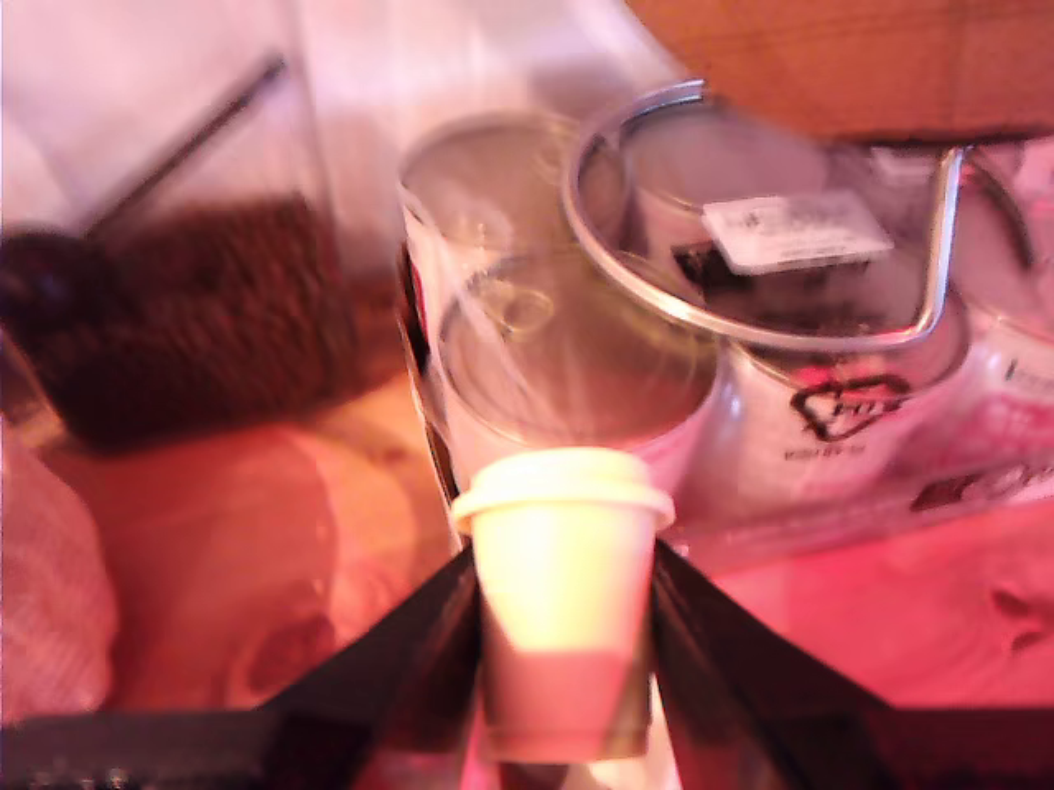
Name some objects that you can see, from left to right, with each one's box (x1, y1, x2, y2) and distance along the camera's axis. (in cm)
pink cloth: [0, 421, 117, 724]; 24.2 cm
clear coffee container: [0, 7, 357, 449]; 34.1 cm
metal can: [400, 114, 627, 344]; 31.1 cm
metal can: [440, 249, 718, 492]; 25.9 cm
metal can: [619, 102, 830, 263]; 33.9 cm
metal can: [692, 265, 970, 517]; 26.8 cm
metal can: [902, 179, 1054, 471]; 30.3 cm

